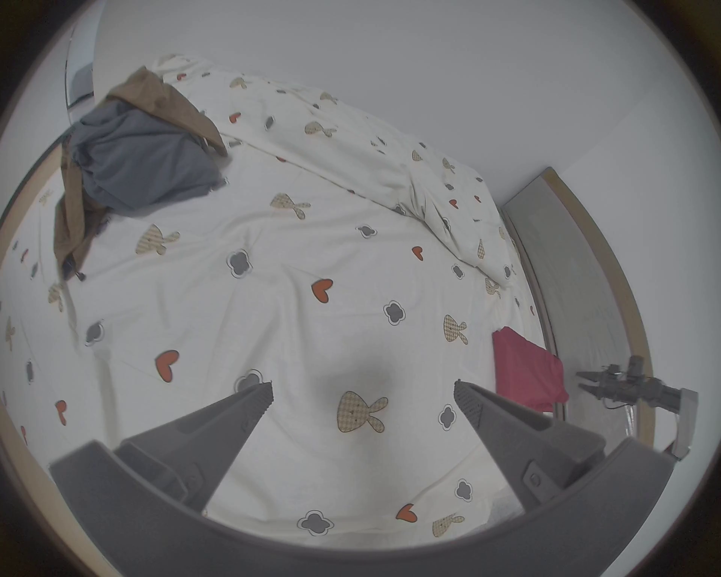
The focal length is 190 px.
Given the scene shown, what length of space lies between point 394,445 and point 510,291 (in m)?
0.65

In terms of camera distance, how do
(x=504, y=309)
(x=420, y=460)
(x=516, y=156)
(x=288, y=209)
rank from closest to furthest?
(x=420, y=460) → (x=288, y=209) → (x=504, y=309) → (x=516, y=156)

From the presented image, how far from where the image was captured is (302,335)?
0.28 m

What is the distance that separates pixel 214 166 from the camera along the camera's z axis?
30.1cm

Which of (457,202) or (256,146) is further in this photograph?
(457,202)

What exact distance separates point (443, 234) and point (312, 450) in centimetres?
56.4

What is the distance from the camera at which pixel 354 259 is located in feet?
1.25

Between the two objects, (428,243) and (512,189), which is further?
(512,189)

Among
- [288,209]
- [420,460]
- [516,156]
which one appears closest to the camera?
[420,460]

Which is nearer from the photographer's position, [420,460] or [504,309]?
[420,460]

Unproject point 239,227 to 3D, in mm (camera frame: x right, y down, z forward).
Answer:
(-215, -112, 307)

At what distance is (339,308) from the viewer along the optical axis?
32.4 centimetres

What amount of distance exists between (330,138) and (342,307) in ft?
1.44

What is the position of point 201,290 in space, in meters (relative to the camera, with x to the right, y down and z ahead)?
(-0.237, 0.002, 0.241)

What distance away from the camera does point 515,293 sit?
0.63 m

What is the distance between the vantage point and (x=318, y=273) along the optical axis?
0.34 metres

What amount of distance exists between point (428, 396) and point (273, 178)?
1.839 feet

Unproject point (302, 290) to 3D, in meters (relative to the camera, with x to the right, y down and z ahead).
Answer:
(-0.092, 0.001, 0.309)

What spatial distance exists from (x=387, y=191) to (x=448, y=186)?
14.87 inches

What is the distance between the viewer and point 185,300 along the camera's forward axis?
22.6cm

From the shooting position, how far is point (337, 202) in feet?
1.42

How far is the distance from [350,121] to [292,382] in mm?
819

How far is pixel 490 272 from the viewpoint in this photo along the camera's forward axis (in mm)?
540
